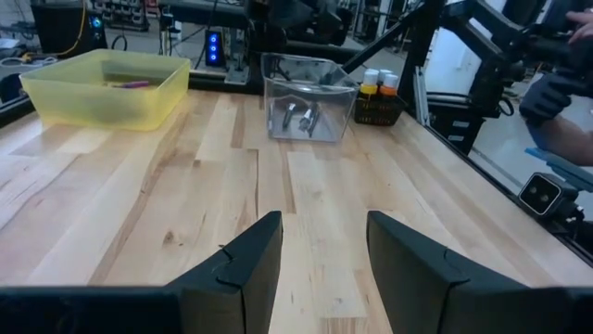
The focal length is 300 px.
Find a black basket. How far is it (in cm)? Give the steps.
Location: (377, 109)
Endpoints: (378, 125), (382, 96)
Size in the image = sqrt((382 - 378)^2 + (125 - 96)^2) = 29 px
True size: about 6.0 cm
Depth = focal length * true size / size in the image = 300 * 6.0 / 29 = 62.1 cm
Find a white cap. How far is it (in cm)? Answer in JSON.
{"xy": [372, 73], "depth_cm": 60.4}
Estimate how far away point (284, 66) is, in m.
0.643
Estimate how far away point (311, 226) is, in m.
0.326
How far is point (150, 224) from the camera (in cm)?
29.7
